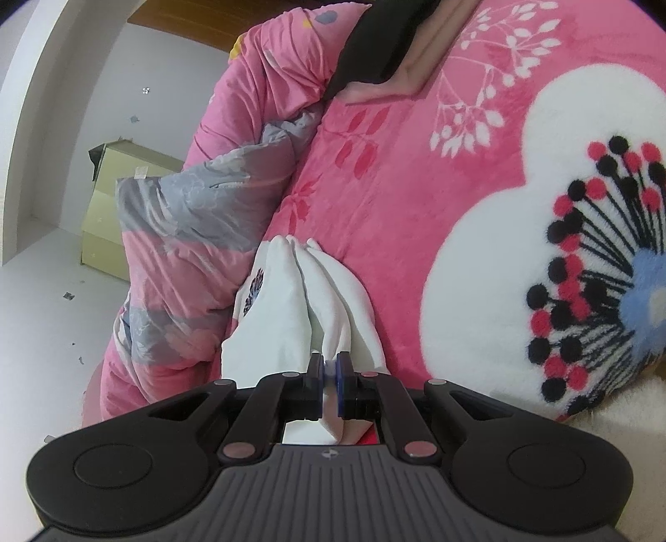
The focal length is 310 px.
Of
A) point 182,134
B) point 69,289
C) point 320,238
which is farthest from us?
point 182,134

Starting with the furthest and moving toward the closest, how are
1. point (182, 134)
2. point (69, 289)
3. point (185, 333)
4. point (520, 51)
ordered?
point (182, 134) → point (69, 289) → point (185, 333) → point (520, 51)

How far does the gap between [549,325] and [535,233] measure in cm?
4.1

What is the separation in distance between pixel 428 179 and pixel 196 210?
545 mm

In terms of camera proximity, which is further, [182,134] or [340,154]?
[182,134]

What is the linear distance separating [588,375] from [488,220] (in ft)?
0.299

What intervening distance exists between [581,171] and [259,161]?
0.574 m

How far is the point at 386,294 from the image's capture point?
0.207m

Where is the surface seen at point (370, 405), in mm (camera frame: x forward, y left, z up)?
(93, -13, -38)

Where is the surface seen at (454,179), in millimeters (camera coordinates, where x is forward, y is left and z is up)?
(178, -79, 67)

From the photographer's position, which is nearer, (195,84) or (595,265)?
(595,265)

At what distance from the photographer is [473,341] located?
13.1 cm

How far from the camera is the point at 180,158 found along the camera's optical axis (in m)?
2.219

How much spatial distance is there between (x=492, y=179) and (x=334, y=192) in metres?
0.269

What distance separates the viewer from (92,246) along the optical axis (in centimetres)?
197.1

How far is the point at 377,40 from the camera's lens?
248 mm

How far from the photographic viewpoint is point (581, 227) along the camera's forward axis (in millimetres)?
93

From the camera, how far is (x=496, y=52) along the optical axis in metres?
0.161

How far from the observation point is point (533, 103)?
0.411ft

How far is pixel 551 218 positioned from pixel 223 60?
2.580 meters

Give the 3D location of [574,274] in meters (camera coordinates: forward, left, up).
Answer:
(0.094, -0.095, 0.004)

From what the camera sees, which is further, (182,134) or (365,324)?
(182,134)

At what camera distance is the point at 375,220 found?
262 millimetres
